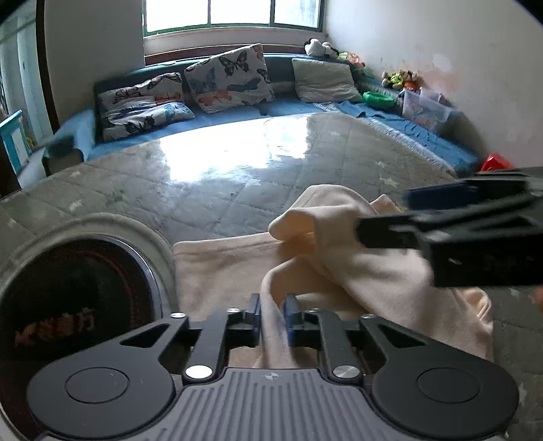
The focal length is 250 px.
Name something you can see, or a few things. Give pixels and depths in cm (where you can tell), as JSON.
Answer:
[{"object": "table", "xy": [204, 190], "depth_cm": 29.4}, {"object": "round dark glass cooktop", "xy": [75, 288]}, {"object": "cream garment", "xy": [373, 288], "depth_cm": 16.1}]

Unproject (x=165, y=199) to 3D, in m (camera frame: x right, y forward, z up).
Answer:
(-0.129, 0.280, 0.047)

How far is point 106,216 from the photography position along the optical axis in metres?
0.26

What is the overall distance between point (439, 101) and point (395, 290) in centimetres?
200.0

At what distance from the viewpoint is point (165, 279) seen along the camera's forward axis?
0.672ft

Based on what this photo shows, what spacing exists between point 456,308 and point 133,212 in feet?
1.09

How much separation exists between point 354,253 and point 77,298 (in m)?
0.25

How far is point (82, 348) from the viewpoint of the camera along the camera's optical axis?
0.15 meters

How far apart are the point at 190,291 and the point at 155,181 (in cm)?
19.5

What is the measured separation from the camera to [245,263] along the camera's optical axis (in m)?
0.21

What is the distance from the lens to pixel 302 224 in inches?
7.93

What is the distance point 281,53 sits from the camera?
5.992 ft

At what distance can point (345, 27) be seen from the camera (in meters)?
1.99

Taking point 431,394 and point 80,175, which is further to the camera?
point 80,175

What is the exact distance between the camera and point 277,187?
0.30m

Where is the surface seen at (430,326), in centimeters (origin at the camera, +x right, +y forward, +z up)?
(10.8, 14.2, -6.0)

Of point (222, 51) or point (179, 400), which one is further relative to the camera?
point (222, 51)
